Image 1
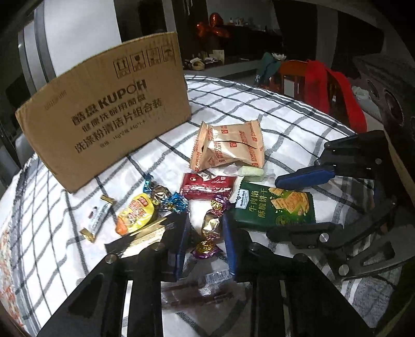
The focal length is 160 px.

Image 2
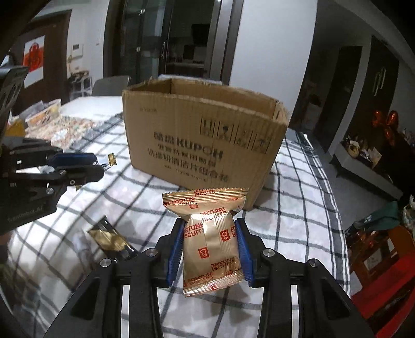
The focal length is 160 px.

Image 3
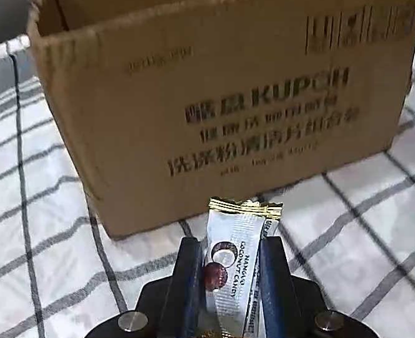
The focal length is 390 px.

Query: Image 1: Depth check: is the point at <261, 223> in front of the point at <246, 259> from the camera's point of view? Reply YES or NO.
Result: NO
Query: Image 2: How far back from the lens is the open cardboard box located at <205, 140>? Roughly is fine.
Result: 0.19 metres
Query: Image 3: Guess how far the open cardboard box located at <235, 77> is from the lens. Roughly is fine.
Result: 0.20 metres
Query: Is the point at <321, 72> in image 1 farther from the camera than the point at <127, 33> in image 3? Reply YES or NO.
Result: YES
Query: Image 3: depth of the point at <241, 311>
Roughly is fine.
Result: 0.12 metres
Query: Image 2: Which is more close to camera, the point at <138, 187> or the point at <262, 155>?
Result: the point at <262, 155>
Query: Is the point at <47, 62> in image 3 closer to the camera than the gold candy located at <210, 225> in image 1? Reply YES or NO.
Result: NO
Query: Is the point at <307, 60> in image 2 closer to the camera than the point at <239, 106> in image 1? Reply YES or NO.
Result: NO
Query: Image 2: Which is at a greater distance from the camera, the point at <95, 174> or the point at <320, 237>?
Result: the point at <320, 237>
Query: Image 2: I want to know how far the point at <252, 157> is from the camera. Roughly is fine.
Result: 0.18 metres
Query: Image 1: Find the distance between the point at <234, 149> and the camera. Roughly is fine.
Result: 0.16 metres
